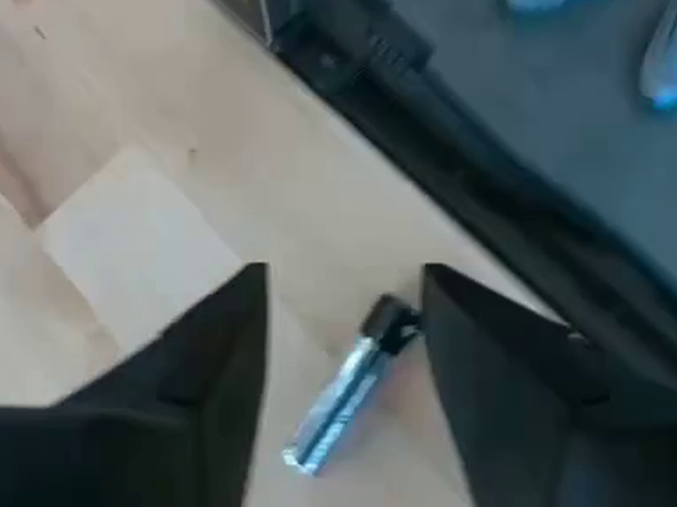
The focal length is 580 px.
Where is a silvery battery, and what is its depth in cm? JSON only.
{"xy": [342, 390], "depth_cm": 15.4}
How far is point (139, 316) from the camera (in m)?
0.172
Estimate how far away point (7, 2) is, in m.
0.206
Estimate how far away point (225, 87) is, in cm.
18.6
